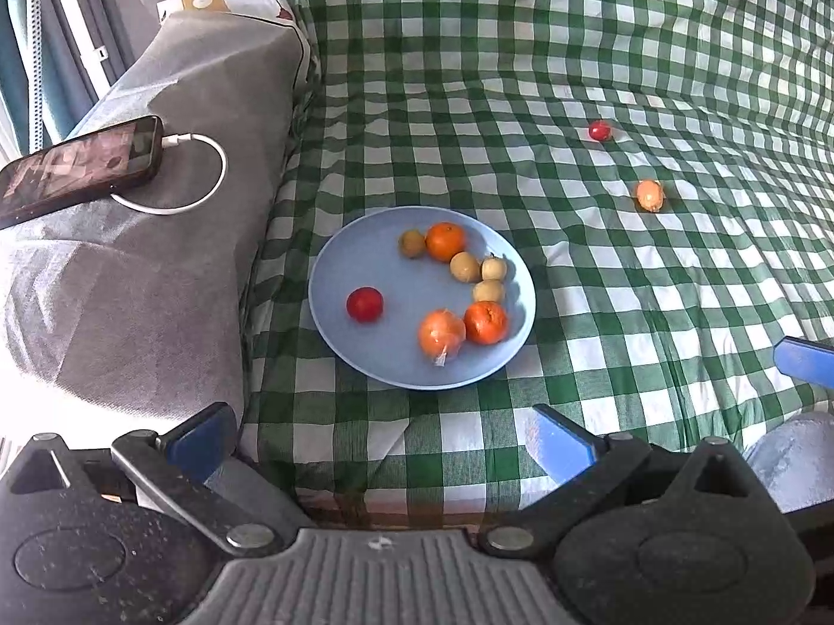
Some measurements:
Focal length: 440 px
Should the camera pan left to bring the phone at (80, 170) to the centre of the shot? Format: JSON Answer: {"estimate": "yes"}
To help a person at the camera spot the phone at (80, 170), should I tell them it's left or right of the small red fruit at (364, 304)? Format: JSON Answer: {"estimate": "left"}
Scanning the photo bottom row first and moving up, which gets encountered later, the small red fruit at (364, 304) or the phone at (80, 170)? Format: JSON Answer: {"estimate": "the phone"}
